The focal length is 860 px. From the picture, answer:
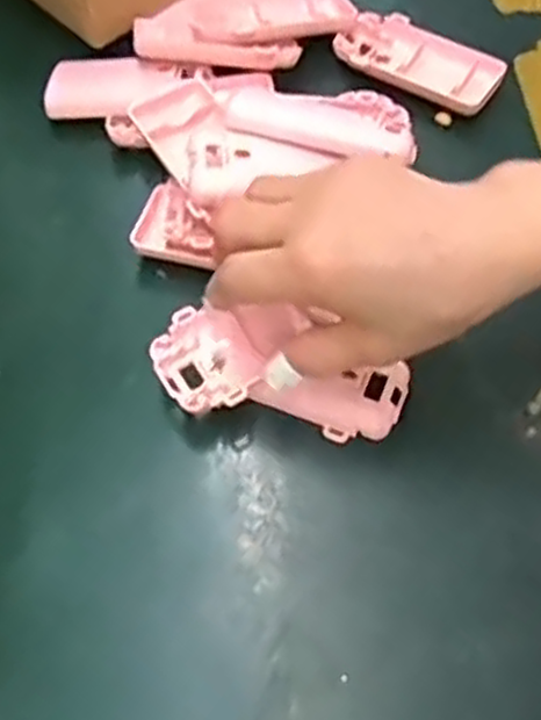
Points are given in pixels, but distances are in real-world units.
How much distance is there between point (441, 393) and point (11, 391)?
204 millimetres

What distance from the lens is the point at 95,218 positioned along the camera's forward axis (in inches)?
18.25

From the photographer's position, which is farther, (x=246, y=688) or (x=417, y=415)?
(x=417, y=415)

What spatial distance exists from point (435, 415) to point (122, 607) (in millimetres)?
162

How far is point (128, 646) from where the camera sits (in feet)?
1.160

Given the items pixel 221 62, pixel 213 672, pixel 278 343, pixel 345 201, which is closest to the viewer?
pixel 345 201

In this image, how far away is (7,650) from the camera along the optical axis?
35.4 cm

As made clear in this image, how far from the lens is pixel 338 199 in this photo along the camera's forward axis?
0.320 m

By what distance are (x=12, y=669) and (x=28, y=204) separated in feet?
0.790

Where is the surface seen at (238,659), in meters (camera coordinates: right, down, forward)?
(-0.013, 0.120, 0.352)

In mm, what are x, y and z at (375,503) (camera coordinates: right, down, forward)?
(46, 62, 378)

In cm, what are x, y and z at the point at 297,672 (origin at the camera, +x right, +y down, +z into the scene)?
(1.1, 12.4, 34.8)

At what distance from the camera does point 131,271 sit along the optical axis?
0.444 metres

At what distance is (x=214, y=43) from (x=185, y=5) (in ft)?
0.179

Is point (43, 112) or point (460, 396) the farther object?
point (43, 112)

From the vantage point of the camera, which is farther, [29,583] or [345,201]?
[29,583]

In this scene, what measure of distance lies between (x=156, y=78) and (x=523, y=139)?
0.694 feet

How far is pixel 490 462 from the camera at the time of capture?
39.0 cm

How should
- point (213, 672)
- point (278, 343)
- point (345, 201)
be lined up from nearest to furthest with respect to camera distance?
point (345, 201) < point (213, 672) < point (278, 343)

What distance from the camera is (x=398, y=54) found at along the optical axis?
19.89 inches

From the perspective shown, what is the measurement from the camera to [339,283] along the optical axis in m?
0.309

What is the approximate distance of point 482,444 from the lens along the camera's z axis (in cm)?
39.3

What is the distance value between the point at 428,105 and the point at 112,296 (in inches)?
8.24
